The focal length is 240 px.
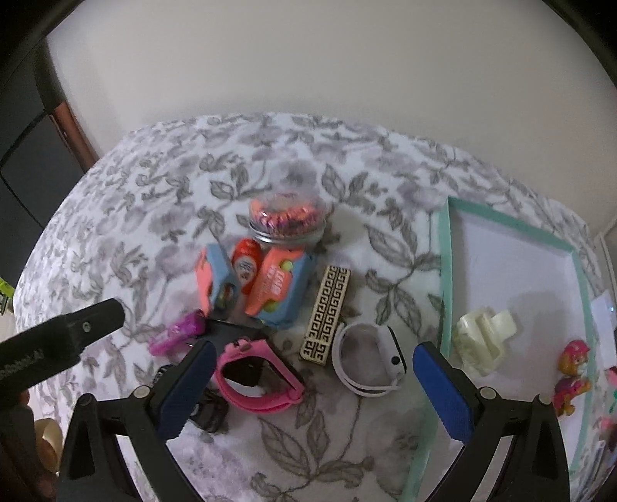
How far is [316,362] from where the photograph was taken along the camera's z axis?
0.525 ft

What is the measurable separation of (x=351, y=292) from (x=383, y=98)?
323 millimetres

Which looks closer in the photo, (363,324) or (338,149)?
(363,324)

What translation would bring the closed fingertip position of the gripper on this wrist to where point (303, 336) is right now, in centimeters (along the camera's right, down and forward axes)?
(-0.8, 1.4, 5.2)

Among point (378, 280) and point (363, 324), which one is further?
point (378, 280)

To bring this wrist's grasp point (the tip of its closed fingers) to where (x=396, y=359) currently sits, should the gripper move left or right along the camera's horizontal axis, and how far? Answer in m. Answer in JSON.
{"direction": "right", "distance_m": 0.052}

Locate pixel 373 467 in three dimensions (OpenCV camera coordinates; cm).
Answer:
(4.5, 14.3, 12.7)

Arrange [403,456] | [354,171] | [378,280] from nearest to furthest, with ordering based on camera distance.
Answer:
1. [403,456]
2. [378,280]
3. [354,171]

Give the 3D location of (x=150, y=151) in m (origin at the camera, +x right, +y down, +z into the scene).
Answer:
(-0.353, -0.263, 0.375)

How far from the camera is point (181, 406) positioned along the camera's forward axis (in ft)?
0.22

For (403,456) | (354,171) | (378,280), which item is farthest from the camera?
(354,171)

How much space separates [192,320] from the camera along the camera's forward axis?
0.503ft

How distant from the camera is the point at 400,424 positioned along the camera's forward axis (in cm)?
14.2

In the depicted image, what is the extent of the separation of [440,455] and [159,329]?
26.9 centimetres

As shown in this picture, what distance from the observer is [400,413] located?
0.479 ft

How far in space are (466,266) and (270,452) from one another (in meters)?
0.23

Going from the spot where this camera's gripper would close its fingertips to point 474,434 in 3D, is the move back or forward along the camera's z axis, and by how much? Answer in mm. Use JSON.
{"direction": "back", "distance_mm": 84}

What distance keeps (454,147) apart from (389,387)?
14.43 inches

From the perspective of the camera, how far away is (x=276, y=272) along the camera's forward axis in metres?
0.19

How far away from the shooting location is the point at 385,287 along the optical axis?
19.6 centimetres

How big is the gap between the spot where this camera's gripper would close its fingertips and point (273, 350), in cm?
3.4

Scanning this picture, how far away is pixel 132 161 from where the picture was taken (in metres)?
0.37

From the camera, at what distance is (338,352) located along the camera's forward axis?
0.16 metres

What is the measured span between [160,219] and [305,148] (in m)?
0.22

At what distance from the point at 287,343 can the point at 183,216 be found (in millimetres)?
203

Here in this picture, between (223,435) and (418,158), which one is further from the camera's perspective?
(418,158)

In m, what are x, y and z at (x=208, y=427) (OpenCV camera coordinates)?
(-0.077, 0.115, 0.136)
